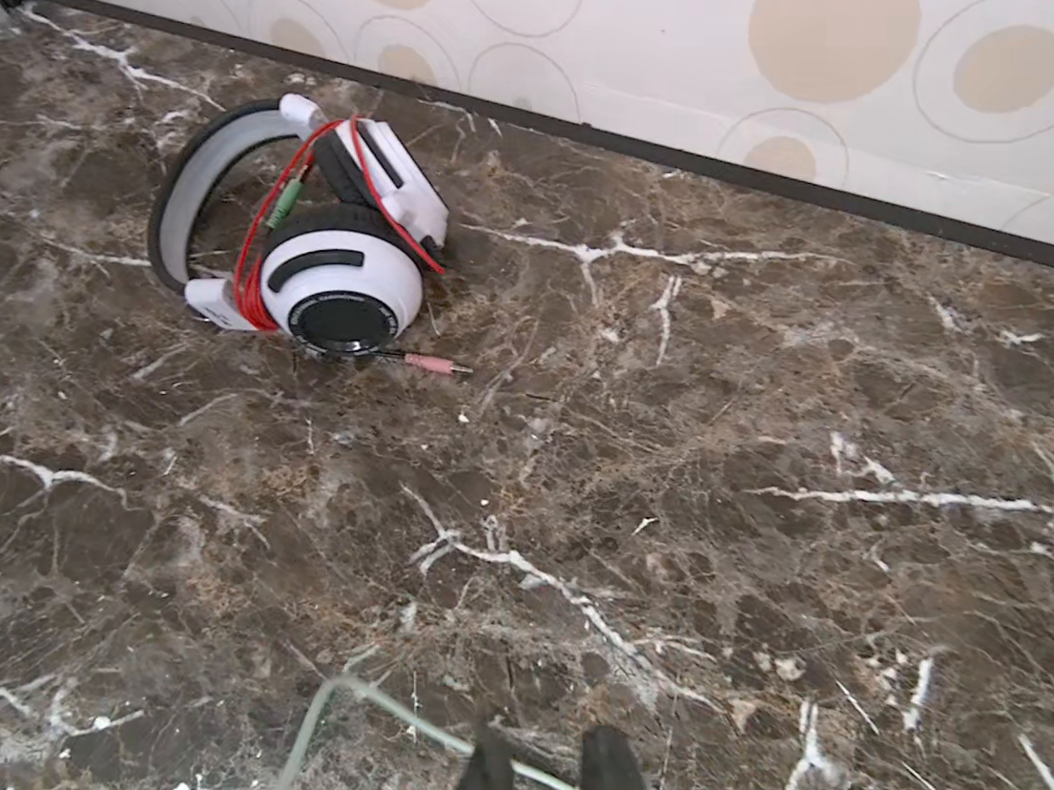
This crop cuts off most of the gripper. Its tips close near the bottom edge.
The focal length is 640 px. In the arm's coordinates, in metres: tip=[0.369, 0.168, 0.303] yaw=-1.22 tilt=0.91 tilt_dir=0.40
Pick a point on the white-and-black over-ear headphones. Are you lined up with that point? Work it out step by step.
White-and-black over-ear headphones: pixel (332, 282)
Where the gripper would land if lowered vertically: (575, 733)
Error right in the picture ≈ -0.136 m
Error up in the picture ≈ 0.223 m
Picture right, in the arm's axes = (cos(yaw), sin(yaw)) = (cos(-1.22), sin(-1.22)) = (0.344, -0.939)
Picture up, in the arm's axes = (-sin(yaw), cos(yaw)) = (0.939, 0.344)
Move = error right * picture right + error up * picture up = -0.136 * (0.344, -0.939) + 0.223 * (0.939, 0.344) = (0.163, 0.204) m
New position = tip + move = (0.369, 0.168) + (0.163, 0.204) = (0.532, 0.372) m
Length of the move = sqrt(0.163^2 + 0.204^2) = 0.261 m
Lined up (within 0.02 m)? 0.261 >= 0.02, so no
